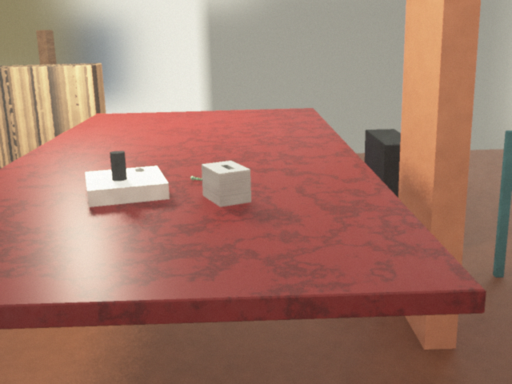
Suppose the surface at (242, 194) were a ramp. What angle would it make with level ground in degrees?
90
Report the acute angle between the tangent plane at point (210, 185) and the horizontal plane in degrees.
90
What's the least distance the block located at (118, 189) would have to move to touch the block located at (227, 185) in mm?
61
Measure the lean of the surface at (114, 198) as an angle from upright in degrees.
0
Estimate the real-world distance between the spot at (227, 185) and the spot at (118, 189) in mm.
193
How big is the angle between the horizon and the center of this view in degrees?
15
